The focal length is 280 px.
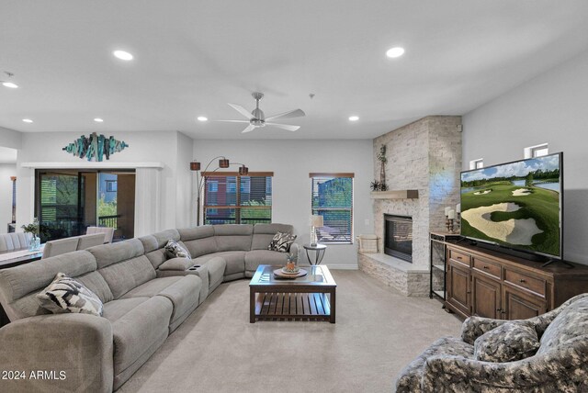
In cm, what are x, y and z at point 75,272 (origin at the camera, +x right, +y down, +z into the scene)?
(-208, 72, 270)

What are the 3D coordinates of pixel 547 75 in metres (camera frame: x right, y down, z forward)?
(2.65, -1.27, 2.97)

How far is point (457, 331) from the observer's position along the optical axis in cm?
330

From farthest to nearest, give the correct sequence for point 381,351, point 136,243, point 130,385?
point 136,243 → point 381,351 → point 130,385

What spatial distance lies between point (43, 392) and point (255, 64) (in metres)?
3.14

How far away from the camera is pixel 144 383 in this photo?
7.53 ft

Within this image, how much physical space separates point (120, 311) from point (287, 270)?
201 cm

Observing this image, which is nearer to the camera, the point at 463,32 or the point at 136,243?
the point at 463,32

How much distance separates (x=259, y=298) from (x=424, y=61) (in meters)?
3.62

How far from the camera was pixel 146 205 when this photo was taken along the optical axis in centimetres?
556

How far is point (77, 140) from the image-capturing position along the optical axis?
573 centimetres

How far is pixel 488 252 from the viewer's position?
3.16m

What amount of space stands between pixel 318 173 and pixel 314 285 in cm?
328

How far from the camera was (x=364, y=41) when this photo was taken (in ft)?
7.95

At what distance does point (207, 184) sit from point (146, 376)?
4.51 m

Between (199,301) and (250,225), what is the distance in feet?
7.54

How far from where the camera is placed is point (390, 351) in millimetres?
2832

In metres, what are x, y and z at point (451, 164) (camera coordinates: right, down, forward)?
(2.52, -0.51, 4.52)

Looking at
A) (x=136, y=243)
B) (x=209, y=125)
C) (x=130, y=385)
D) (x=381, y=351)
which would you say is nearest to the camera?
(x=130, y=385)

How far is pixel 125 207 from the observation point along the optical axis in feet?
19.0

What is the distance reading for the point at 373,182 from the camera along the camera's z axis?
622cm

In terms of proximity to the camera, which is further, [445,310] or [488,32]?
[445,310]

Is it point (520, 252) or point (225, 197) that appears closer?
point (520, 252)
